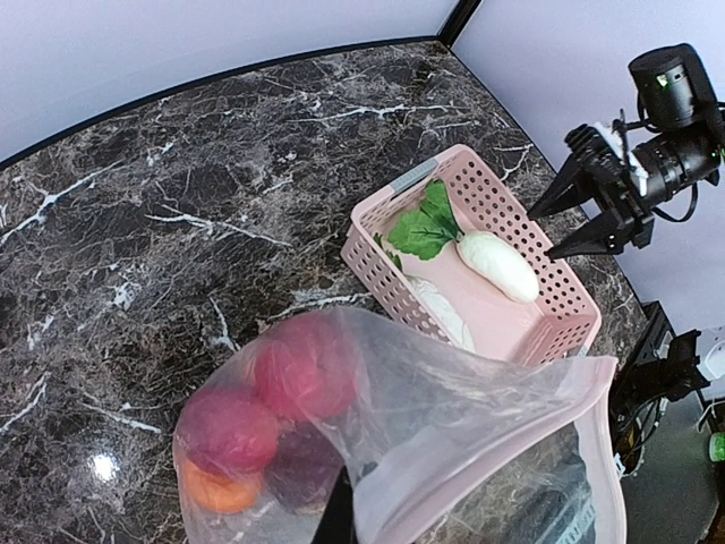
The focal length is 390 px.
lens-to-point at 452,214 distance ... 48.1 cm.
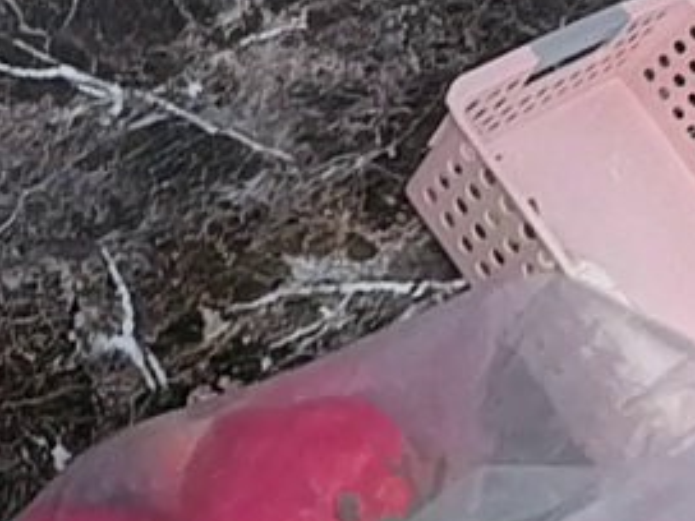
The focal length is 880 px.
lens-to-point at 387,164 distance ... 45.7 cm.
